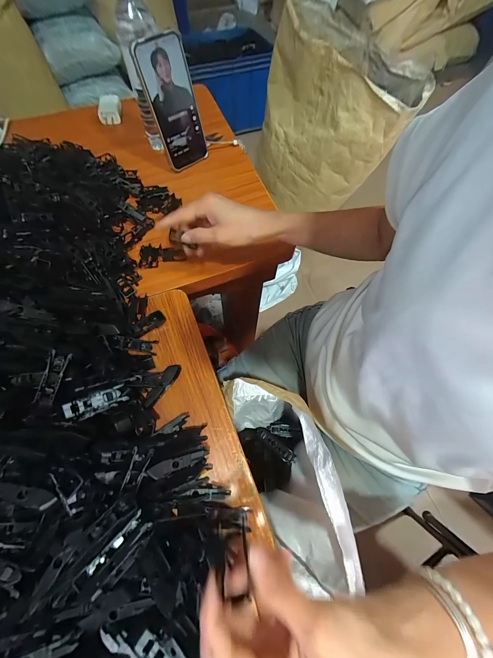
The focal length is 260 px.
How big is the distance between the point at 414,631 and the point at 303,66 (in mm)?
1038

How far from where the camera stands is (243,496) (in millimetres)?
306

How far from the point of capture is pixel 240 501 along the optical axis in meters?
0.304

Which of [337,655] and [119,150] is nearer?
[337,655]

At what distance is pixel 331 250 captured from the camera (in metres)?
0.380

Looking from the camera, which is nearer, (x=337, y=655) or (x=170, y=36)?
(x=337, y=655)

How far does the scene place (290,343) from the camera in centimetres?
47.3

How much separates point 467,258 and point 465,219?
0.084 feet

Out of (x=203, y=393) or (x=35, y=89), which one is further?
(x=35, y=89)

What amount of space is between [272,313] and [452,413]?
88.2 cm

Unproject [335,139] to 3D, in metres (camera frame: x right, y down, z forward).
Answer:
(0.232, -0.494, 0.691)

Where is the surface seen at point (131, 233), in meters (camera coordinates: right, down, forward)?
(-0.186, -0.155, 0.429)

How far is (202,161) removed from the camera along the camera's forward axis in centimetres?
49.6

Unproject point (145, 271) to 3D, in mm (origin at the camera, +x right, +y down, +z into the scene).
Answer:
(-157, -90, 411)

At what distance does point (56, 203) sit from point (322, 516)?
0.592 metres

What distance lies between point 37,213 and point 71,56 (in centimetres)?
158.9

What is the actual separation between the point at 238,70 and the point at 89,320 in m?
1.439

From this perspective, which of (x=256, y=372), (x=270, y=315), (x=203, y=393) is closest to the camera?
(x=203, y=393)

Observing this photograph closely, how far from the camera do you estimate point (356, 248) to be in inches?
15.01

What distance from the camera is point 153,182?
48.7 centimetres

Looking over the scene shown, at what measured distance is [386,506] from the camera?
40.0 centimetres

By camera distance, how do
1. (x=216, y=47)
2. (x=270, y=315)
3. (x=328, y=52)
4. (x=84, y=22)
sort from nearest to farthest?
(x=328, y=52), (x=270, y=315), (x=84, y=22), (x=216, y=47)

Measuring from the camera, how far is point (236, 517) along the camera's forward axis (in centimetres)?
29.0
